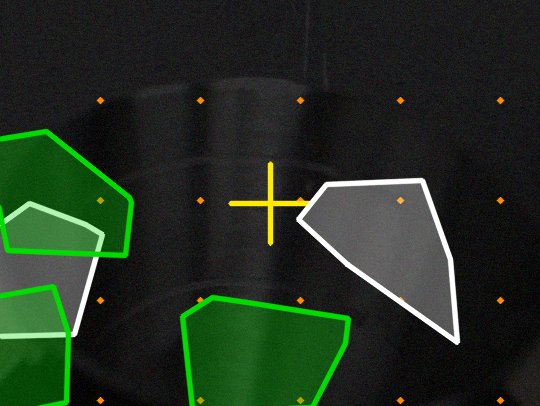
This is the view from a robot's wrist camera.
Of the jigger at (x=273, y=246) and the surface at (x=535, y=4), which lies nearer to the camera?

jigger at (x=273, y=246)

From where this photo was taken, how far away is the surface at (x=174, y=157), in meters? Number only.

0.095

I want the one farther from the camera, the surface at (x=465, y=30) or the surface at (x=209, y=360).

surface at (x=465, y=30)

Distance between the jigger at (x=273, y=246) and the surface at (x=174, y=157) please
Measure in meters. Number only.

0.016

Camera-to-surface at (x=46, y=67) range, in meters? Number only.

0.516

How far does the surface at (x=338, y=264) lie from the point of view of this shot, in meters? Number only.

0.103

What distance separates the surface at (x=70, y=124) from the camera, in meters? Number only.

0.086

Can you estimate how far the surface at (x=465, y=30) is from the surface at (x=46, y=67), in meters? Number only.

0.263

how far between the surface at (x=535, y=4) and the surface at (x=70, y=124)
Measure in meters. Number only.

0.585

